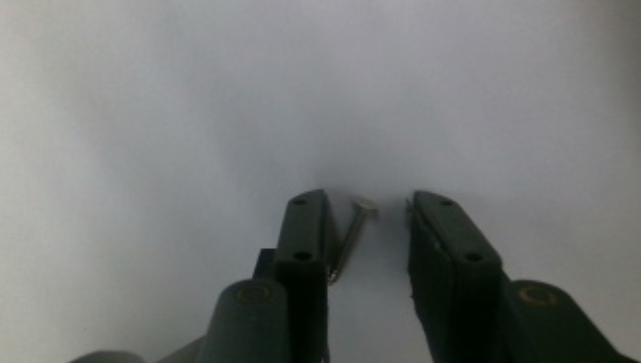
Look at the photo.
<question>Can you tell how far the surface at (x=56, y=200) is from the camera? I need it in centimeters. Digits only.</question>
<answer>11.2</answer>
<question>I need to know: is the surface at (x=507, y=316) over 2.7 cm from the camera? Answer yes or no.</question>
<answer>yes</answer>
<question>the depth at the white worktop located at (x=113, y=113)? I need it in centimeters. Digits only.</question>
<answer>10.8</answer>
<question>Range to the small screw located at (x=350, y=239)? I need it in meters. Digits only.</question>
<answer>0.110</answer>
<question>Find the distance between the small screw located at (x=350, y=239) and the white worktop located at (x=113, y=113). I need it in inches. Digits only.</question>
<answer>2.6</answer>
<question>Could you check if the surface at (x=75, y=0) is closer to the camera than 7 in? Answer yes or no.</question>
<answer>yes</answer>
